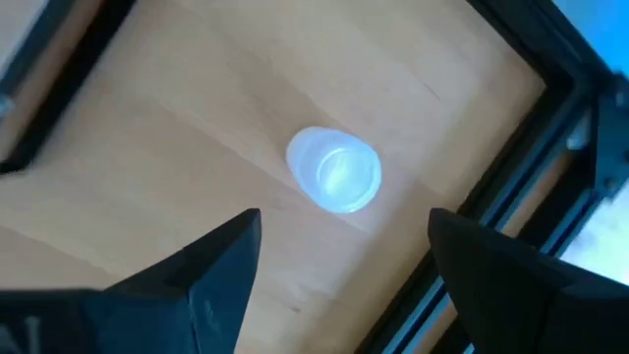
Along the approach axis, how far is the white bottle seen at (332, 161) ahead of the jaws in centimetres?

2.6

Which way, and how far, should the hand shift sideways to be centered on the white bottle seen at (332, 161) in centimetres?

0.3 to the left

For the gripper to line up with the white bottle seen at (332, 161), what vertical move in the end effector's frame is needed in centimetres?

1.5 up

